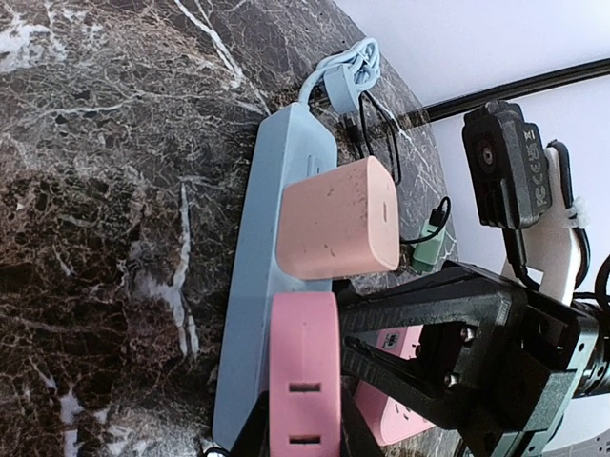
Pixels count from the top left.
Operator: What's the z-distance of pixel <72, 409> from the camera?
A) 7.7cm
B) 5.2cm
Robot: A
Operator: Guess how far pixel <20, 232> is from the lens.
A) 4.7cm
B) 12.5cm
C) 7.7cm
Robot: C
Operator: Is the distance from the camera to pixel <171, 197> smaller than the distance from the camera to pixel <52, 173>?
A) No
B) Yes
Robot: A
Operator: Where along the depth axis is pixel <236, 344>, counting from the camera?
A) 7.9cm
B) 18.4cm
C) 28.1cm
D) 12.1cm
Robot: D
